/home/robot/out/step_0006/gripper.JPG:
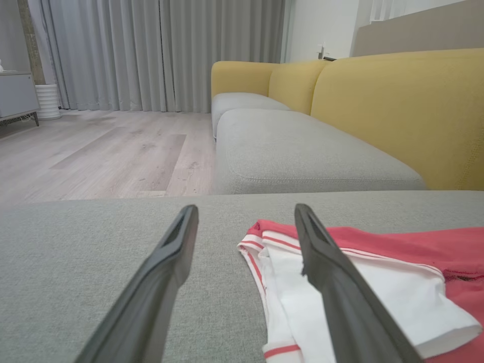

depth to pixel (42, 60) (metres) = 2.82
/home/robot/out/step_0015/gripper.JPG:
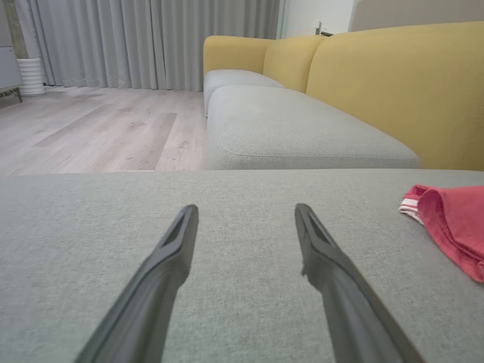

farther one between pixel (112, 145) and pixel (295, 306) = pixel (112, 145)
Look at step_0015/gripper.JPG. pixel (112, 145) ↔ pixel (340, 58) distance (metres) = 1.31
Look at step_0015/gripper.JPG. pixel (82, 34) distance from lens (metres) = 2.98
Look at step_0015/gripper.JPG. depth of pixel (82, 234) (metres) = 0.22
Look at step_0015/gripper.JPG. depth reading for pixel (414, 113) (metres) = 0.73
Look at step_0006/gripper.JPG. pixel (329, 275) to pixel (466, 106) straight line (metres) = 0.80
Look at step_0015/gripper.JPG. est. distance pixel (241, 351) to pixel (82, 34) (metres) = 3.92
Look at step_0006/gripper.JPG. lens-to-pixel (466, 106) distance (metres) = 0.61
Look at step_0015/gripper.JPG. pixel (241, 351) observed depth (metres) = 0.14
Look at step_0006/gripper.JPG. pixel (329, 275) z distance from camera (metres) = 0.07
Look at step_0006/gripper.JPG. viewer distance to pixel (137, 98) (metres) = 3.40
